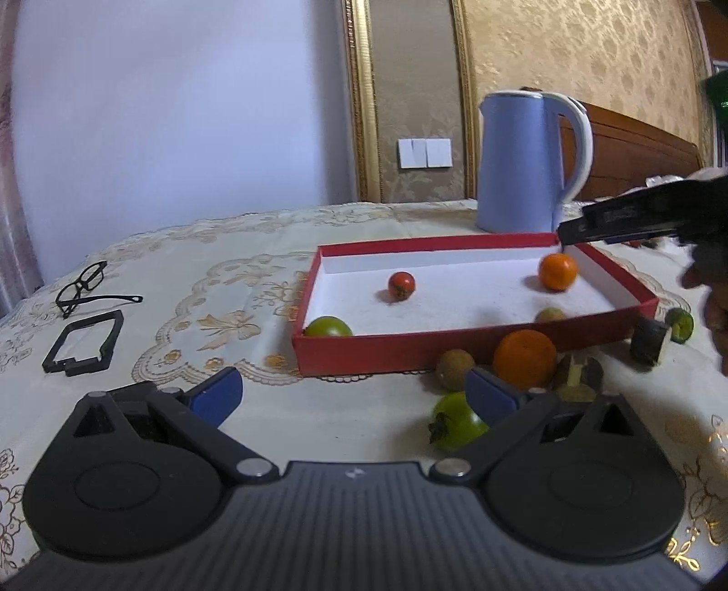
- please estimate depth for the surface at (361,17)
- ~73.7 centimetres.
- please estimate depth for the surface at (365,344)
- ~21.7 centimetres.
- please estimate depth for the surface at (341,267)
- ~38.7 centimetres.
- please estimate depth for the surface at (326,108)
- ~92.8 centimetres.
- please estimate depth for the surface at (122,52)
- ~68.9 centimetres.
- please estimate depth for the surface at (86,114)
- ~73.4 centimetres.
